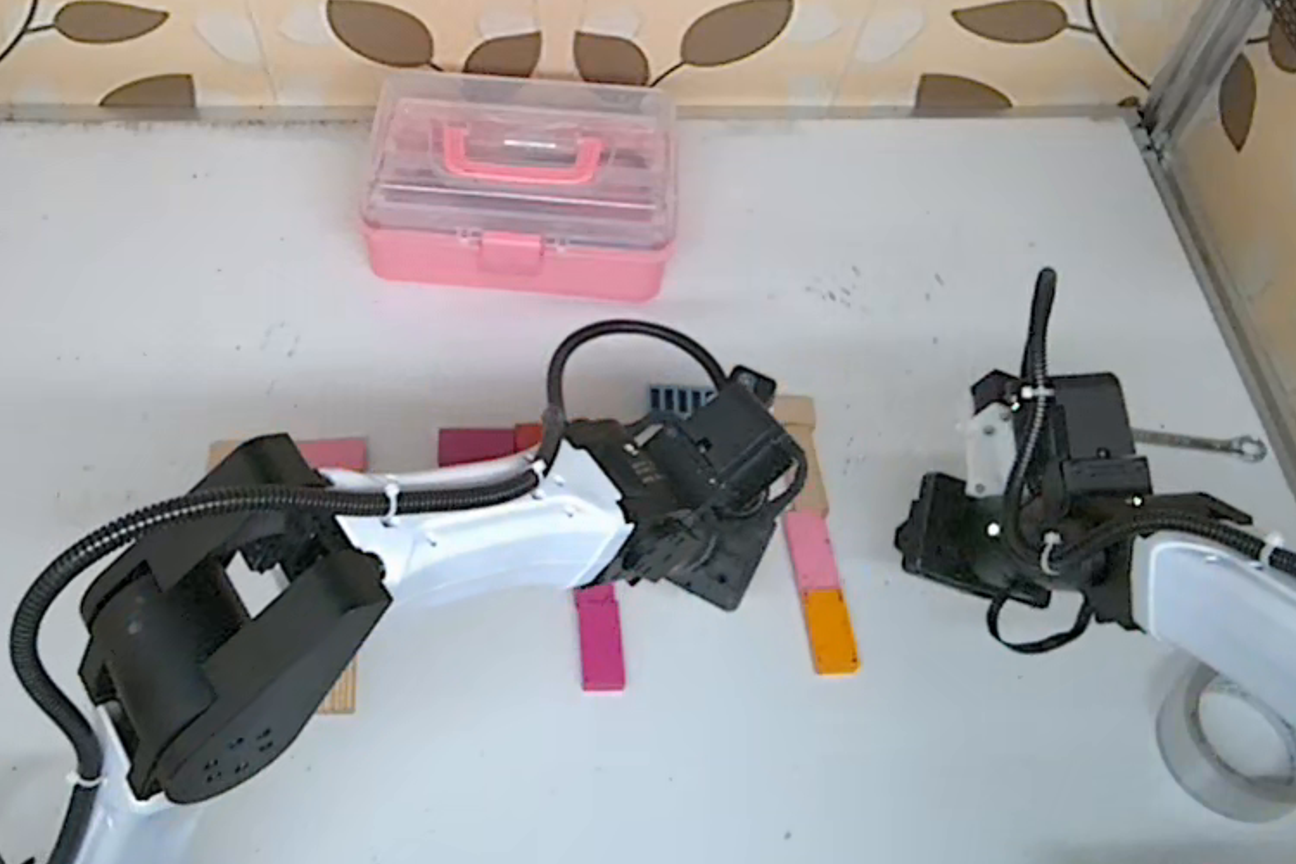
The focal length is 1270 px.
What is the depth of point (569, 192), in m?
1.017
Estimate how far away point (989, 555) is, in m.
0.787
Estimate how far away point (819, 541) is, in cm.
94.3
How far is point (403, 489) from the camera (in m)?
0.567
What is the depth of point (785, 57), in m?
1.208
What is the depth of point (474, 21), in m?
1.184
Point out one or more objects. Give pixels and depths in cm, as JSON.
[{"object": "magenta block", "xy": [603, 655], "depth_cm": 88.3}, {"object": "pink plastic storage box", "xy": [526, 187], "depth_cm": 101.4}]
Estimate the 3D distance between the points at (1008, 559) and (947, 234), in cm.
44.0
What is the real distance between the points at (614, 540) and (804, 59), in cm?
70.8
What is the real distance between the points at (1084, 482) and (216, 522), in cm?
48.9
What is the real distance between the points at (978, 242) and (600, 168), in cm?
36.9
